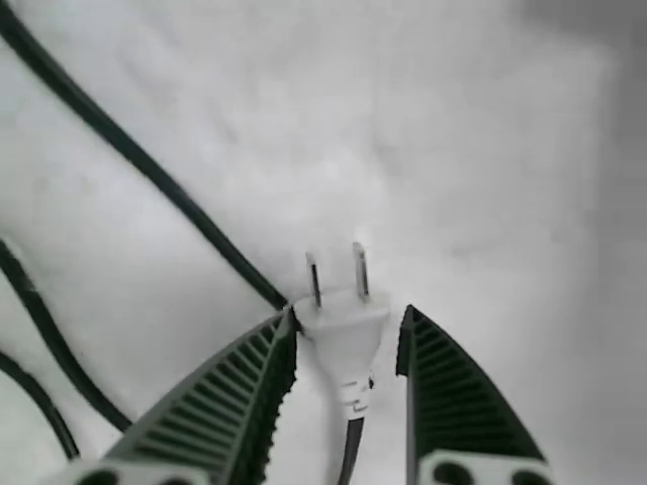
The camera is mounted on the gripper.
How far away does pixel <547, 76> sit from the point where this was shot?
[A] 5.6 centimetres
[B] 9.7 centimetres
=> B
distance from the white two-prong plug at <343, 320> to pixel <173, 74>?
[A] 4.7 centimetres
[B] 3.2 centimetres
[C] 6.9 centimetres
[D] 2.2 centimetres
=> C
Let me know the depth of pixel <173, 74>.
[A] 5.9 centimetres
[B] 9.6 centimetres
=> B
